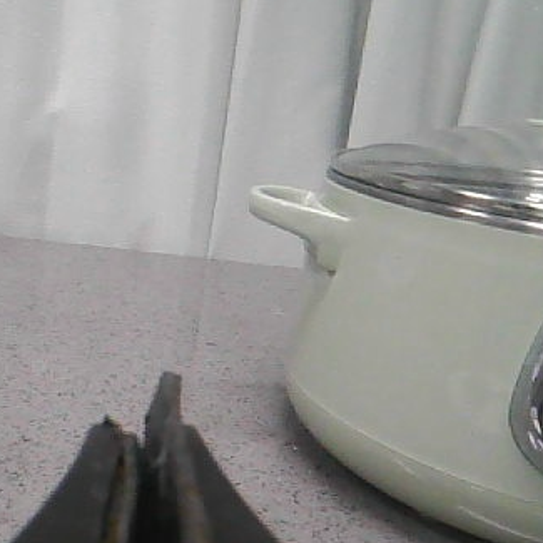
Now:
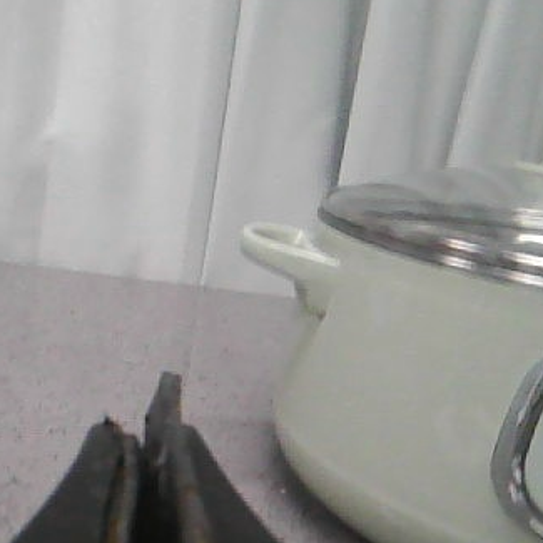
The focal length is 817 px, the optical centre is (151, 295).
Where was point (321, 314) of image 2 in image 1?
[332, 271]
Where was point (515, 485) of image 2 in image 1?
[534, 431]
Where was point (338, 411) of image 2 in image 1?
[351, 365]
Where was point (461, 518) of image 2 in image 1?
[478, 468]
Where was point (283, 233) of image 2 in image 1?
[292, 193]
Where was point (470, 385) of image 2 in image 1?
[486, 332]
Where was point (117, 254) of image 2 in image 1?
[123, 229]
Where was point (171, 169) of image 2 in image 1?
[176, 142]
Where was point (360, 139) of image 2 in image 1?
[367, 109]
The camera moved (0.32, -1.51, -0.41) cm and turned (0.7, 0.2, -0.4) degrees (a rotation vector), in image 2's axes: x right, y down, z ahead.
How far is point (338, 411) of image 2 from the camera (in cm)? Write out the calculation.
Match in image 1: (351, 365)
Lens distortion: small
Corrected for the turn = (351, 365) rotated by (-0.7, -0.2, 0.4) degrees = (348, 376)
Shift in y = 376 - 411 = -35 px
Pixels from centre = 376 - 295 = 81 px
Depth = (focal length · move down - pixels from centre · move ahead) / shift = (817 · (-1.51) - 81 · (-0.41)) / (-35) = (-1233.67 - (-33.21)) / (-35) = -1200.46 / (-35) = 34.3 cm
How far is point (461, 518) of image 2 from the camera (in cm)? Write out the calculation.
Match in image 1: (478, 468)
Lens distortion: small
Corrected for the turn = (478, 468) rotated by (-0.7, -0.2, 0.4) degrees = (474, 480)
Shift in y = 480 - 518 = -38 px
Pixels from centre = 480 - 295 = 185 px
Depth = (focal length · move down - pixels from centre · move ahead) / shift = (817 · (-1.51) - 185 · (-0.41)) / (-38) = (-1233.67 - (-75.85)) / (-38) = -1157.82 / (-38) = 30.5 cm
